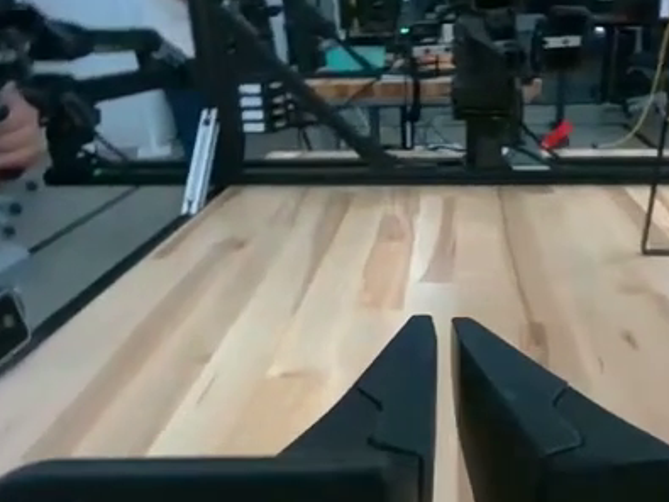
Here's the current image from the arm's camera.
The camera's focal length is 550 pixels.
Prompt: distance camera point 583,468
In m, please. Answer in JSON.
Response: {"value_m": 0.053}

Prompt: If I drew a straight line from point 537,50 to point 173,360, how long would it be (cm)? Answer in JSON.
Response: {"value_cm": 44.5}

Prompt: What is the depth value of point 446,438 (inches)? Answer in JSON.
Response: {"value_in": 12.3}

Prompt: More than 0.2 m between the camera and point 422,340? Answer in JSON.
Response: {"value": false}

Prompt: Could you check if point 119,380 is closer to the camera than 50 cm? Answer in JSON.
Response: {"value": true}

